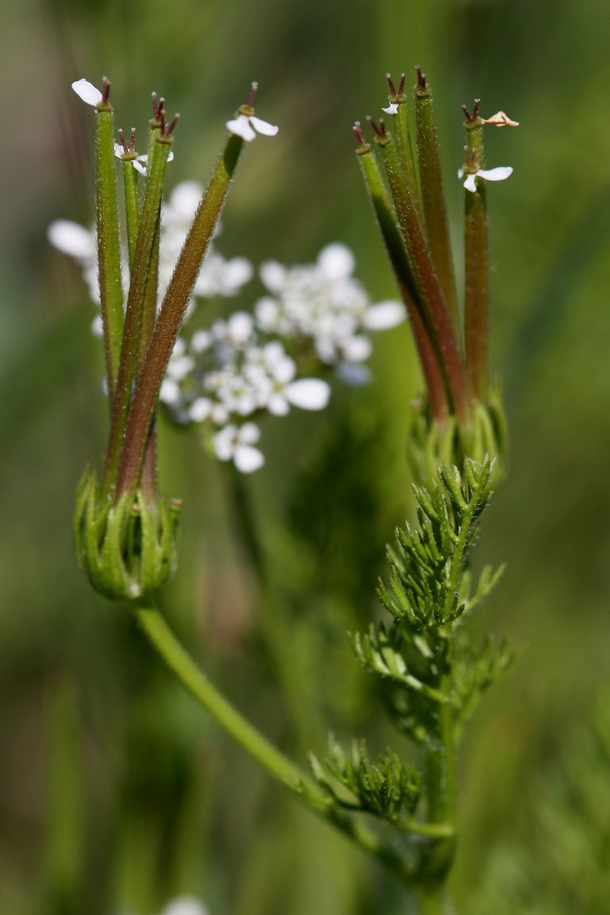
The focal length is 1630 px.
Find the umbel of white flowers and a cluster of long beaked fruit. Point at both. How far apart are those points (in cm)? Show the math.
Umbel of white flowers: pixel (246, 341), depth ≈ 16.9 cm
Cluster of long beaked fruit: pixel (142, 345), depth ≈ 13.1 cm
Gap in the image plane ≈ 0.8 cm
Depth gap = 16.9 - 13.1 = 3.8 cm
Distance = √(gap in the image plane² + depth gap²) = √(0.8² + 3.8²) = 3.9 cm
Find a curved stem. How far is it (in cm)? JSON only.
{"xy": [260, 742], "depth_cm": 13.7}
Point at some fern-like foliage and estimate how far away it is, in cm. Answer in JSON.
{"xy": [368, 781], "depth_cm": 12.9}
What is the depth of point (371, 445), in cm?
18.1
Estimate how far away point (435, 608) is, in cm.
12.6
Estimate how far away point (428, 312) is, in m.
0.13
